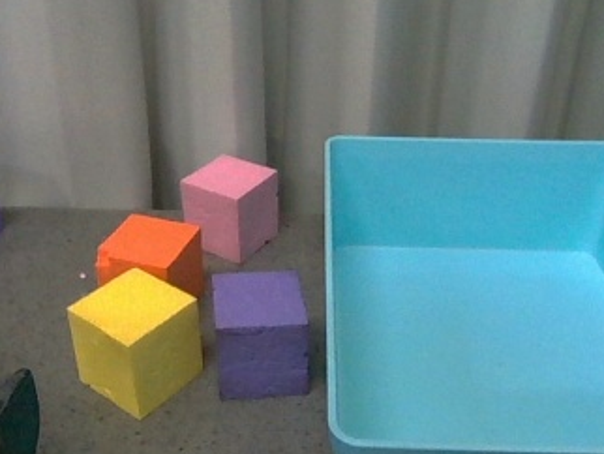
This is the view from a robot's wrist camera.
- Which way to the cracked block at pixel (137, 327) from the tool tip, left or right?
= left
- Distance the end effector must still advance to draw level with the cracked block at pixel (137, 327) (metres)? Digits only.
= 0.284
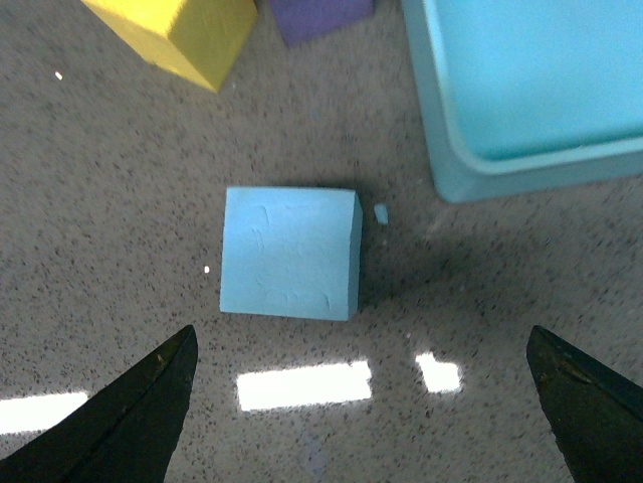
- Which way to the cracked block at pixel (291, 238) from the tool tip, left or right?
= left
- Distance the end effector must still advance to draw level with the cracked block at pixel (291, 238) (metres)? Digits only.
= 0.084
